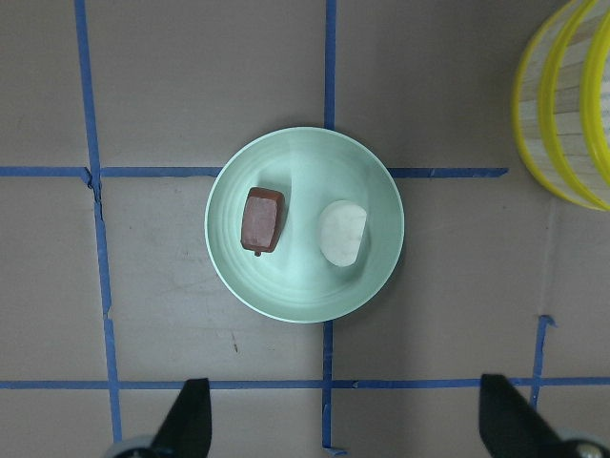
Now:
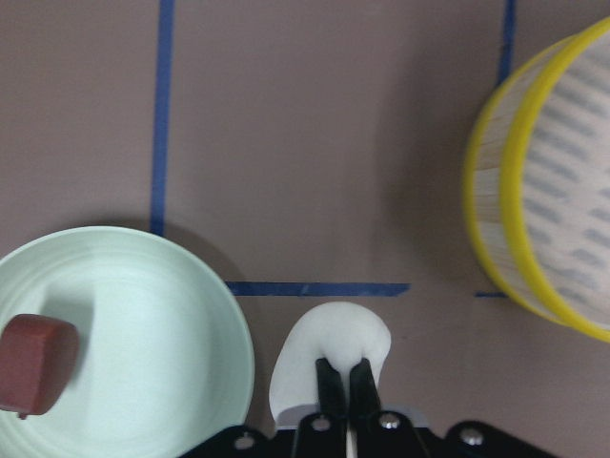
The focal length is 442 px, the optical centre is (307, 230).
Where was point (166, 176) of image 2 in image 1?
[336, 92]
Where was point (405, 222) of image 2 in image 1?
[507, 122]
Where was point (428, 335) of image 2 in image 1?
[521, 205]
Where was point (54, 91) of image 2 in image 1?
[259, 33]
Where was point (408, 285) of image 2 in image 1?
[507, 169]
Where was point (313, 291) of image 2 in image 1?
[438, 174]
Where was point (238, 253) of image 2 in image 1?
[386, 147]
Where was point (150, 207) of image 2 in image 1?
[324, 117]
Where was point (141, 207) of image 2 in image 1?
[319, 116]
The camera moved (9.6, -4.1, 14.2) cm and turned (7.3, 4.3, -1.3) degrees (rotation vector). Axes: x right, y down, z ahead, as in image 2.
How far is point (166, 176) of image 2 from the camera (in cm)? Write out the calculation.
Match in image 1: (336, 92)
Lens distortion: small
Without the rotation = (336, 92) rotated by (-7.3, -4.3, 1.3) degrees = (305, 152)
Parallax in x = 305 - 166 = 139 px
Pixels from centre = 305 - 307 = -2 px
Depth = (focal length * move right - pixels from centre * move ahead) / parallax = (442 * 9.6 - (-2) * 14.2) / 139 = (4243.2 - (-28.4)) / 139 = 4271.6 / 139 = 30.7 cm
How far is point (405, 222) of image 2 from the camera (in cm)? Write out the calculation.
Match in image 1: (507, 122)
Lens distortion: small
Without the rotation = (507, 122) rotated by (-7.3, -4.3, 1.3) degrees = (466, 186)
Parallax in x = 466 - 405 = 61 px
Pixels from centre = 466 - 307 = 159 px
Depth = (focal length * move right - pixels from centre * move ahead) / parallax = (442 * 9.6 - 159 * 14.2) / 61 = (4243.2 - 2257.8) / 61 = 1985.4 / 61 = 32.5 cm
